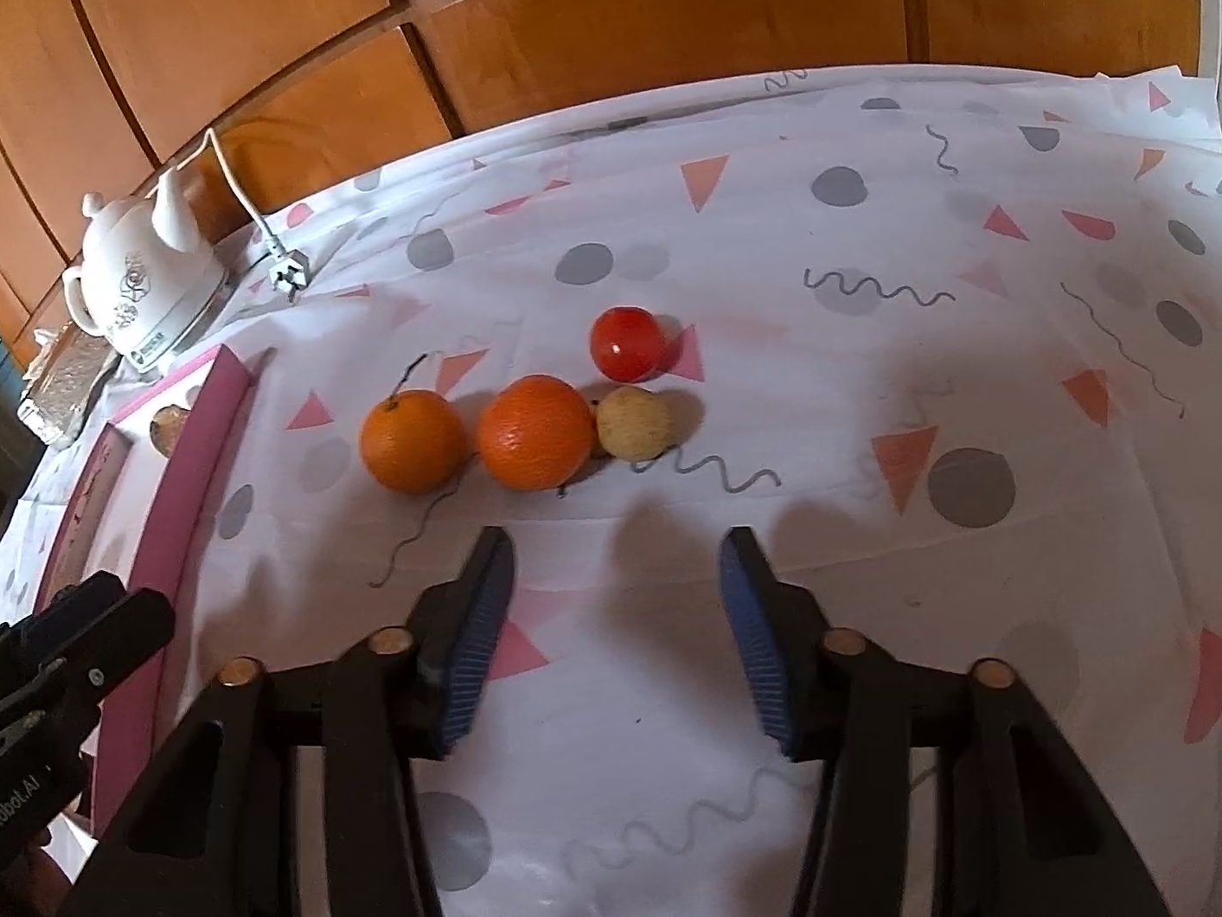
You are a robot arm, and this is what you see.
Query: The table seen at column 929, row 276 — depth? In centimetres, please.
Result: 19.9cm.
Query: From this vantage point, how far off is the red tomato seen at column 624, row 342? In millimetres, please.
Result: 193mm.
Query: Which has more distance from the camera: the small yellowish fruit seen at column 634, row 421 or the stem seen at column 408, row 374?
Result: The stem.
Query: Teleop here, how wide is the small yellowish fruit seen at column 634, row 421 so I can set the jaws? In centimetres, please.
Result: 2.4cm.
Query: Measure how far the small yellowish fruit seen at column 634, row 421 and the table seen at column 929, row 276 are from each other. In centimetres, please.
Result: 14.7cm.
